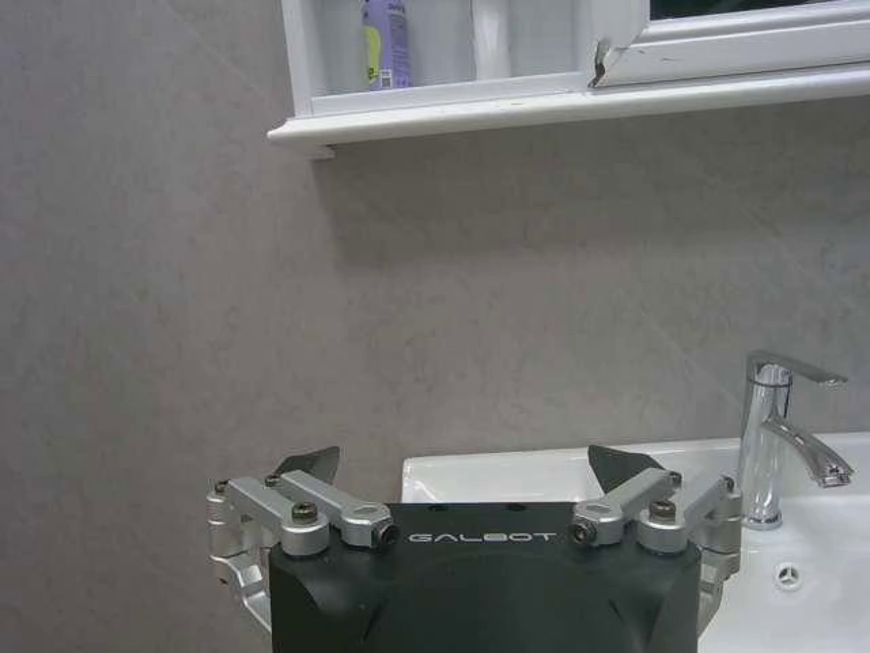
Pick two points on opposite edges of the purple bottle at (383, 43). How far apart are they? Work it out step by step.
True size ≈ 3.9 cm
Edge pixels: (367, 45), (406, 42)
Size in pixels = sqrt((406 - 367)^2 + (45 - 42)^2) = 39 px
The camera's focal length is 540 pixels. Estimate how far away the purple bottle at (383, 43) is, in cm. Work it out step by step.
Depth = focal length * true size / size in pixels = 540 * 3.9 / 39 = 54.0 cm
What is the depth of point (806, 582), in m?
0.543
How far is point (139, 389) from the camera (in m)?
0.690
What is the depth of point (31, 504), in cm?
73.5
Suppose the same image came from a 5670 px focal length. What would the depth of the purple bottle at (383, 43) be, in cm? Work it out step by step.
Depth = focal length * true size / size in pixels = 5670 * 3.9 / 39 = 567.0 cm
